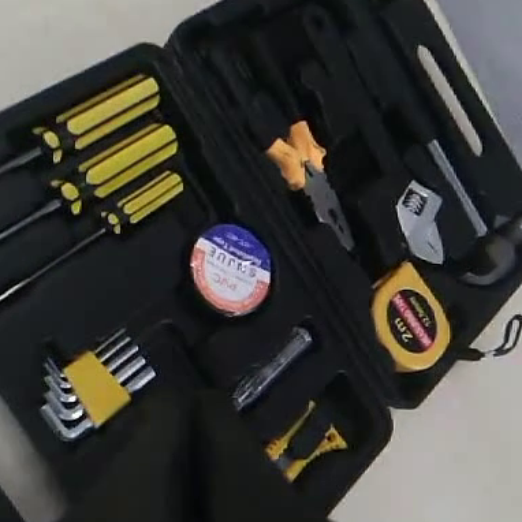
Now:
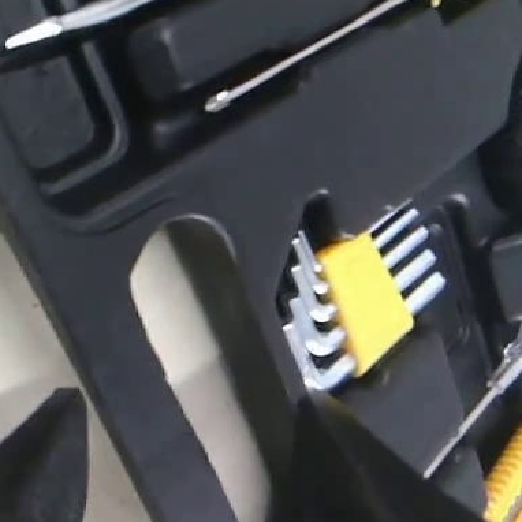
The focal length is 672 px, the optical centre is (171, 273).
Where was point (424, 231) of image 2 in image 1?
[134, 345]
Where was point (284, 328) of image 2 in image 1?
[41, 409]
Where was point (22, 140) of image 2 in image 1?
out of view
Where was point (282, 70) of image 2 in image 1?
[19, 286]
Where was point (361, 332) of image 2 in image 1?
[92, 405]
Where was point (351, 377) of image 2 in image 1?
[92, 429]
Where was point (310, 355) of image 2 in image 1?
[62, 421]
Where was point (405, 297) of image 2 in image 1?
[124, 384]
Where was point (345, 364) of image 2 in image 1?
[86, 423]
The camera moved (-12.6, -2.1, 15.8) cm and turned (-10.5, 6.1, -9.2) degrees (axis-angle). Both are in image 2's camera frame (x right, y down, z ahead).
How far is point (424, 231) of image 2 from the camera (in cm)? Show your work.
In image 1: (134, 345)
Lens distortion: small
Corrected for the turn = (134, 345) rotated by (10.5, -6.1, 9.2) degrees = (61, 209)
Parallax in x = 61 - 424 = -363 px
Pixels from centre = 61 - 171 = -110 px
Depth = (focal length * move right - pixels from centre * move ahead) / parallax = (672 * (-12.6) - (-110) * 15.8) / (-363) = (-8467.2 - (-1738)) / (-363) = -6729.2 / (-363) = 18.5 cm
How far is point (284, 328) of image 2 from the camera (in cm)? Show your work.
In image 1: (41, 409)
Lens distortion: small
Corrected for the turn = (41, 409) rotated by (10.5, -6.1, 9.2) degrees = (-43, 258)
Parallax in x = -43 - 284 = -327 px
Pixels from centre = -43 - 171 = -214 px
Depth = (focal length * move right - pixels from centre * move ahead) / parallax = (672 * (-12.6) - (-214) * 15.8) / (-327) = (-8467.2 - (-3381.2)) / (-327) = -5086 / (-327) = 15.6 cm
